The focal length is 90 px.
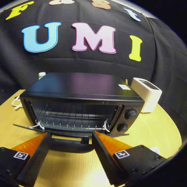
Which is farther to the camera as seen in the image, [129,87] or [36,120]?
[129,87]

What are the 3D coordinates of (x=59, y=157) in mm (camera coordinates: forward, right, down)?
(189, -88, 224)

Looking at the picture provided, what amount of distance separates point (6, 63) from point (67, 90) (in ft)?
2.33

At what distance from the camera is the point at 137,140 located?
285 mm

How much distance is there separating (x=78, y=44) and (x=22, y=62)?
1.575ft

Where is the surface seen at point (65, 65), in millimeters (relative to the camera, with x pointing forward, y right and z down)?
(637, -206, -254)

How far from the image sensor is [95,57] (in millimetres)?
665

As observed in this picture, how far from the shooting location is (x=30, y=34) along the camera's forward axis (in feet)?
1.35

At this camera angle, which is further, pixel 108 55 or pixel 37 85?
pixel 108 55

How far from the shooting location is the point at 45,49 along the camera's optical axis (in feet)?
1.73

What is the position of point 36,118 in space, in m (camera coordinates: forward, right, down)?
(0.232, -0.176, 0.091)

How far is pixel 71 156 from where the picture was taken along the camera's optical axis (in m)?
0.20

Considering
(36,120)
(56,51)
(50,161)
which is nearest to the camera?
(50,161)

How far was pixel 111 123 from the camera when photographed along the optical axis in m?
0.26

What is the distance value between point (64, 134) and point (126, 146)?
21.3cm

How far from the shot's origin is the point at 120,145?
0.09m

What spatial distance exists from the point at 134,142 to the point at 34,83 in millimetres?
429

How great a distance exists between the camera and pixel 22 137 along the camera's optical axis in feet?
0.68

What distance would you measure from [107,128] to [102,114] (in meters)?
0.08

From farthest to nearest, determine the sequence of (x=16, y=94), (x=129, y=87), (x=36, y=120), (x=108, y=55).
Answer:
(x=108, y=55)
(x=16, y=94)
(x=129, y=87)
(x=36, y=120)

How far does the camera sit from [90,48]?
2.034 feet

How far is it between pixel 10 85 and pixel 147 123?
3.405ft

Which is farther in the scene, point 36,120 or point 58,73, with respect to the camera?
point 58,73
